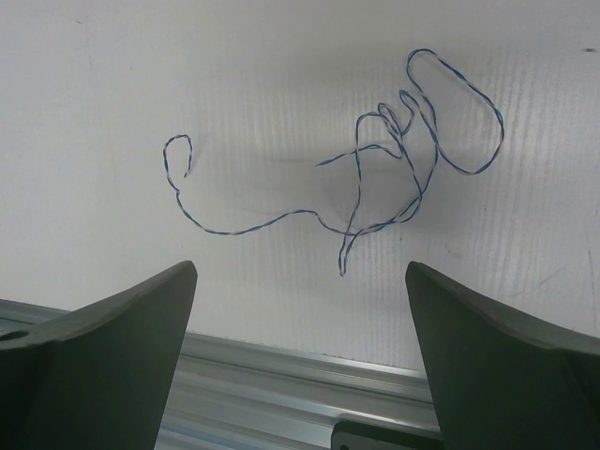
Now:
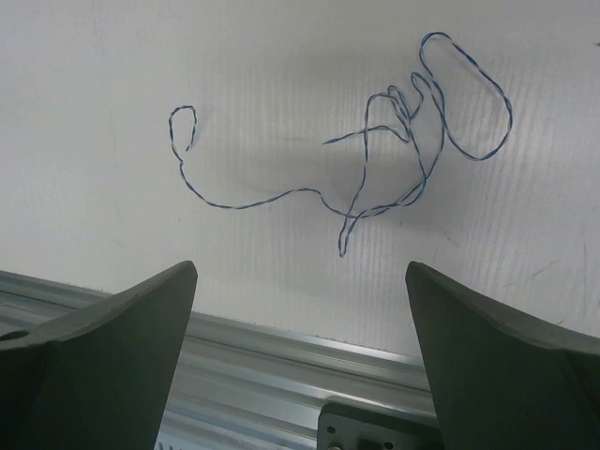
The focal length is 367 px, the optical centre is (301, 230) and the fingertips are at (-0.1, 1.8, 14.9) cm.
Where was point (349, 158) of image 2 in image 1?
[344, 177]
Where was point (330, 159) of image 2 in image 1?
[325, 180]
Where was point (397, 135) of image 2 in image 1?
[390, 153]
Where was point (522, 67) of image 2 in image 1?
[511, 77]
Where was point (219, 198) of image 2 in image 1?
[217, 225]
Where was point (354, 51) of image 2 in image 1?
[342, 71]
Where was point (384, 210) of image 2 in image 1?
[382, 227]
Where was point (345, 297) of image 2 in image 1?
[349, 315]
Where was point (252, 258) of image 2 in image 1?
[254, 280]
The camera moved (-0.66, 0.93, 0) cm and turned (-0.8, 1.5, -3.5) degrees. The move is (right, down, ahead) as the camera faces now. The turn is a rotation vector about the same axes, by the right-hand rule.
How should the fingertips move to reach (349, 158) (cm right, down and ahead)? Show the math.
Same point in image 1: (344, 177)
Lens distortion: small
With the camera's turn undone = (344, 177) rotated by (0.8, -1.5, 3.5) degrees = (338, 174)
Shift in y = 174 - 158 = 16 px
Pixels from centre = 174 - 230 = -56 px
Depth = (focal length * move down - pixels from centre * move ahead) / shift = (367 * 0.93 - (-56) * 0) / 16 = (341.31 - 0) / 16 = 341.31 / 16 = 21.3 cm
Right of the camera = (x - centre x) * depth / focal length = (349 - 301) * 21.3 / 367 = 2.8 cm
Down from the camera = (y - centre y) * depth / focal length = (158 - 230) * 21.3 / 367 = -4.2 cm
From the fingertips = (right, down, depth) - fingertips = (2.8, -4.2, 21.3) - (-0.1, 1.8, 14.9) = (2.9, -6.0, 6.4) cm
Between the fingers? no
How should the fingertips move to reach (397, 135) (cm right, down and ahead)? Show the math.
Same point in image 1: (390, 153)
Lens distortion: small
With the camera's turn undone = (390, 153) rotated by (0.8, -1.5, 3.5) degrees = (385, 153)
Shift in y = 153 - 135 = 18 px
Pixels from centre = 153 - 230 = -77 px
Depth = (focal length * move down - pixels from centre * move ahead) / shift = (367 * 0.93 - (-77) * 0) / 18 = (341.31 - 0) / 18 = 341.31 / 18 = 19.0 cm
Right of the camera = (x - centre x) * depth / focal length = (397 - 301) * 19.0 / 367 = 5.0 cm
Down from the camera = (y - centre y) * depth / focal length = (135 - 230) * 19.0 / 367 = -4.9 cm
From the fingertips = (right, down, depth) - fingertips = (5.0, -4.9, 19.0) - (-0.1, 1.8, 14.9) = (5.1, -6.7, 4.1) cm
Between the fingers? no
